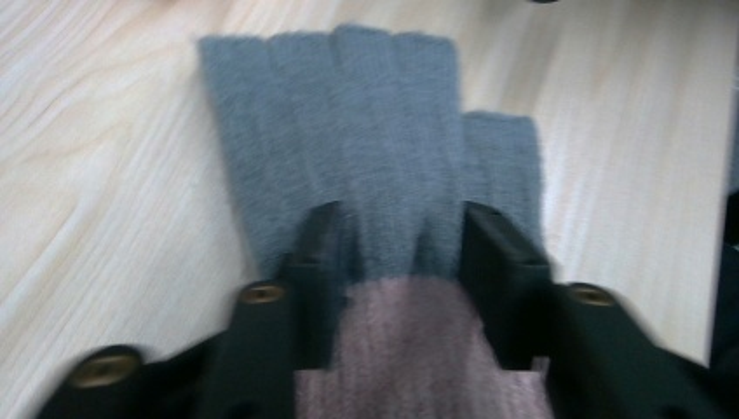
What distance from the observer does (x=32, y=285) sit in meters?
0.119

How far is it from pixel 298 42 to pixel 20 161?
0.105m

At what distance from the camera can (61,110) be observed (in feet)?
0.449

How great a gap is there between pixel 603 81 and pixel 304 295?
0.174m

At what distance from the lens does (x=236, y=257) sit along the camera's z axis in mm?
129

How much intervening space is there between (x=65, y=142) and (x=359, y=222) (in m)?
0.112

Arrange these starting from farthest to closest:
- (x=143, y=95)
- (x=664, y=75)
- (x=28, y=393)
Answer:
(x=664, y=75) > (x=143, y=95) > (x=28, y=393)

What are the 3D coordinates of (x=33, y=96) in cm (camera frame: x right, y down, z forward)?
(-12.2, -4.1, 13.7)

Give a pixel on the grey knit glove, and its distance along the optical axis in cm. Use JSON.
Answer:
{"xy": [375, 138], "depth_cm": 12.0}

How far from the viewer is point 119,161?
134 mm

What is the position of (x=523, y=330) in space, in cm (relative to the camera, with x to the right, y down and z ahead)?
(3.1, 2.4, 7.5)

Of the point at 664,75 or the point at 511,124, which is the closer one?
the point at 511,124

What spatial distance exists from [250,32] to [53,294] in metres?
0.119

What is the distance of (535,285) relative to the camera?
72 millimetres

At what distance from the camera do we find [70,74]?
0.464ft

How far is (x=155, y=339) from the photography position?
4.70 inches

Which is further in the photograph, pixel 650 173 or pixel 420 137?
pixel 650 173

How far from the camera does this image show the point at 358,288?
4.21 inches
